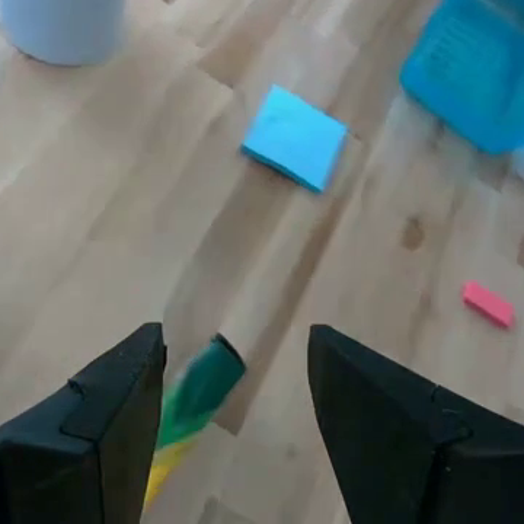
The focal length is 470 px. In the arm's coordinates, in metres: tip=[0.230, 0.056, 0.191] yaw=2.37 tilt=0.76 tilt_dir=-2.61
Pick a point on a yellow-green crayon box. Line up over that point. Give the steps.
Yellow-green crayon box: pixel (197, 408)
Going straight down, the gripper lands at: (137, 417)
Gap right in the picture ≈ 0.022 m
Gap up in the picture ≈ -0.001 m
Picture right, in the arm's axes = (cos(yaw), sin(yaw)) = (cos(2.37), sin(2.37)) = (-0.717, 0.697)
Picture up, in the arm's axes = (-sin(yaw), cos(yaw)) = (-0.697, -0.717)
Move = gap right × picture right + gap up × picture up = 0.022 × (-0.717, 0.697) + (-0.001) × (-0.697, -0.717) = (-0.015, 0.016) m
Goal = tip + move = (0.230, 0.056) + (-0.015, 0.016) = (0.215, 0.072) m
Distance to move = √((-0.015)² + 0.016²) = 0.022 m
Lined up already (within 0.02 m)? 0.022 ≥ 0.02, so no
